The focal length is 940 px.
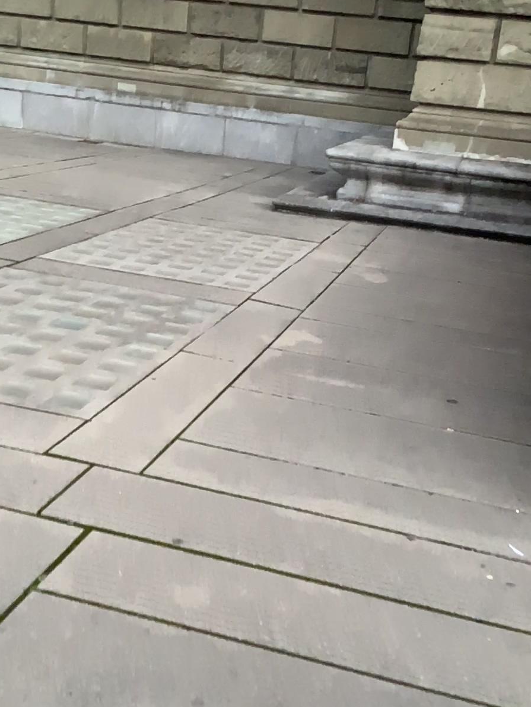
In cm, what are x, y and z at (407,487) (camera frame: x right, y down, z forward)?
(57, 53, 376)

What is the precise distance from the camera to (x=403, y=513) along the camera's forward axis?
3541 mm

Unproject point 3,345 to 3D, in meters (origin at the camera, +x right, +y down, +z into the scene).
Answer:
(-1.35, -0.04, 4.86)

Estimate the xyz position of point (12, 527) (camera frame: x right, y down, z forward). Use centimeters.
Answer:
(-83, 57, 313)

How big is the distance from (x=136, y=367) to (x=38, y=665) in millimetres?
2380

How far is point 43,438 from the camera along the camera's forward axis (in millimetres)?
3816

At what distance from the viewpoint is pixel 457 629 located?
2.85m

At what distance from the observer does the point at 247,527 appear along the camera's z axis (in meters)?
3.32

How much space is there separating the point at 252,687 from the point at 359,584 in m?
0.64

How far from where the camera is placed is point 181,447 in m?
3.90

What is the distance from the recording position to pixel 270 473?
12.3 ft

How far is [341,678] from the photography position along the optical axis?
258 centimetres

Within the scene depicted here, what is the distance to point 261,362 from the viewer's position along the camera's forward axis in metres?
4.97

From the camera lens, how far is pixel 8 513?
10.5 ft
